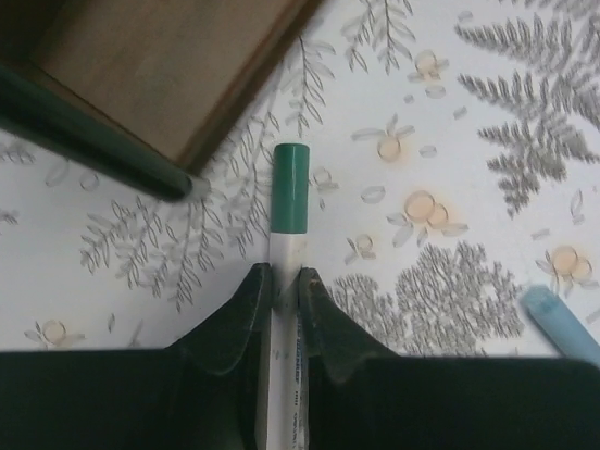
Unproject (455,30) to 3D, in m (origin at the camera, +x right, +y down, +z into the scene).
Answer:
(0.057, -0.071, 0.155)

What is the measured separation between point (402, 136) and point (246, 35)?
2.84 inches

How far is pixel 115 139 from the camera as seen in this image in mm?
81

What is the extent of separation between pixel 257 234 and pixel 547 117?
116 millimetres

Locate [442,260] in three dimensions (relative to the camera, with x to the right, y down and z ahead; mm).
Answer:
(53, 13, 159)

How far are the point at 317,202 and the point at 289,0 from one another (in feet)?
0.224

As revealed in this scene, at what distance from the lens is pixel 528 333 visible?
0.163 metres

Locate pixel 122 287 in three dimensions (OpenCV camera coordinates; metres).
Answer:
(-0.064, 0.022, 0.150)

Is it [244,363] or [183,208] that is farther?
[183,208]

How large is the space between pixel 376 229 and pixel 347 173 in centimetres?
2.3

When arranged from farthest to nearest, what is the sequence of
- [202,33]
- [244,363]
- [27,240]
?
[27,240] > [202,33] > [244,363]

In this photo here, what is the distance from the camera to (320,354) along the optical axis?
0.074 m

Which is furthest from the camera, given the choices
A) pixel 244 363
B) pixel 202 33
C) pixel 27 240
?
pixel 27 240

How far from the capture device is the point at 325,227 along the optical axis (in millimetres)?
155

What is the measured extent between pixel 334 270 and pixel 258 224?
0.032m

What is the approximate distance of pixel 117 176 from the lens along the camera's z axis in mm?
86

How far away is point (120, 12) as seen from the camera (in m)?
0.102

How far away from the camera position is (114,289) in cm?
15.0

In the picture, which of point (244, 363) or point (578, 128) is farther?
point (578, 128)

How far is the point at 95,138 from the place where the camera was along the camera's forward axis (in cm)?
7.6

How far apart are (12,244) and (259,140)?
0.310ft

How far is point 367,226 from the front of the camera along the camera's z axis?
15.6 centimetres
